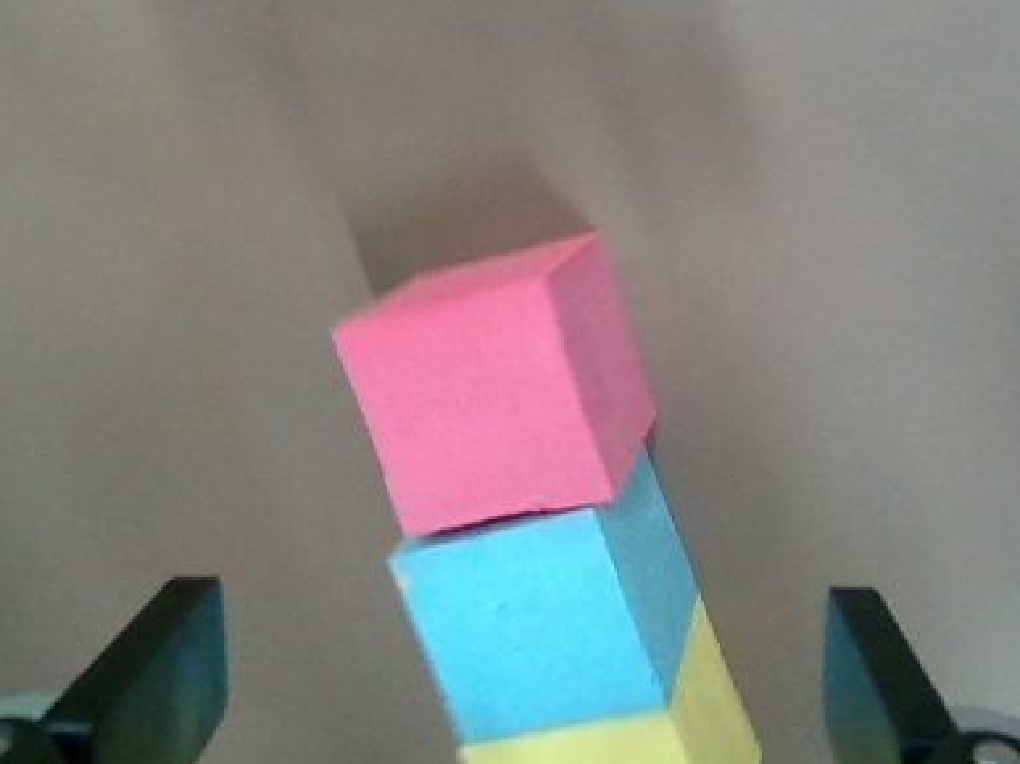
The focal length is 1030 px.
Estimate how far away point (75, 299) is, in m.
0.354
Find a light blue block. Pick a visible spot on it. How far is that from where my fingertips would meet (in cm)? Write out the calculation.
Where the fingertips would meet: pixel (526, 639), depth: about 16.4 cm
Light blue block: pixel (549, 617), depth: about 26.9 cm
Forward = object depth - fingertip depth = 26.9 - 16.4 = 10.5 cm
Right of the fingertips: about -0.1 cm
Down from the fingertips: about 3.4 cm
Distance = sqrt(forward^2 + right^2 + down^2) = sqrt(10.5^2 + (-0.1)^2 + 3.4^2) = 11.0 cm
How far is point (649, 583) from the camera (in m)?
0.284
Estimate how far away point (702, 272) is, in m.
0.298
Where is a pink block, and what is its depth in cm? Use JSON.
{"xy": [496, 380], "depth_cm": 25.6}
